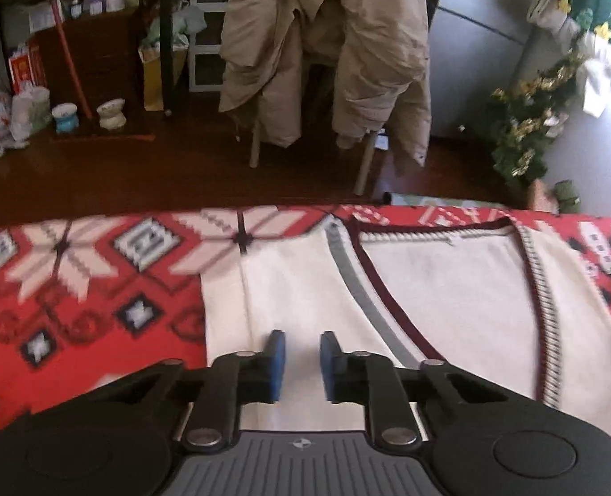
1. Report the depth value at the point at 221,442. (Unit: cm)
5.6 cm
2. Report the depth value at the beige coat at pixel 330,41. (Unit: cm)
69.3 cm
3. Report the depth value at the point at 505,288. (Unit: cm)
22.4 cm
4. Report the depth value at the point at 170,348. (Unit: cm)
16.0 cm
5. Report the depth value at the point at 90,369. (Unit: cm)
14.1 cm
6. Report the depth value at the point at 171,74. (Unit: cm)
106.4 cm
